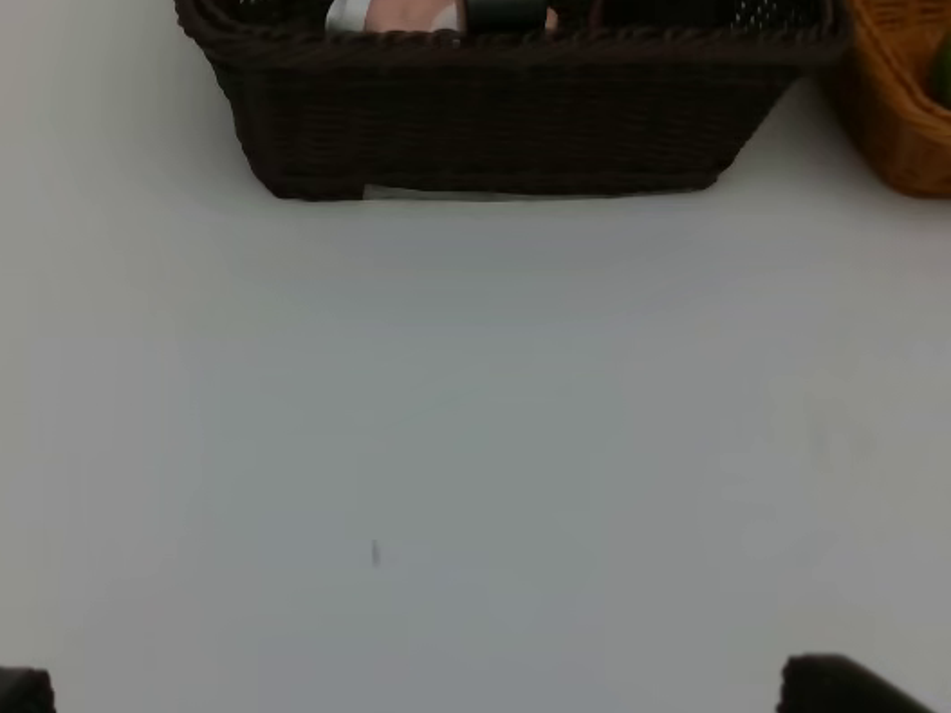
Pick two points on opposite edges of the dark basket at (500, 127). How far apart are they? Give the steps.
True size ≈ 25.1 cm
Edges: (226, 96), (780, 96)
Apparent size = 780 - 226 = 554 px
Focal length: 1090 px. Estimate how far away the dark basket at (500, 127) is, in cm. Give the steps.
Depth = focal length × true size / apparent size = 1090 × 25.1 / 554 = 49.4 cm
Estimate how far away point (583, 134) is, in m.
0.524
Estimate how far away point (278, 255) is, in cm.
53.0
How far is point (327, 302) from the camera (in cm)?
51.2
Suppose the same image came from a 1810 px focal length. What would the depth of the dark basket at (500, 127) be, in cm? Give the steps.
Depth = focal length × true size / apparent size = 1810 × 25.1 / 554 = 82.0 cm
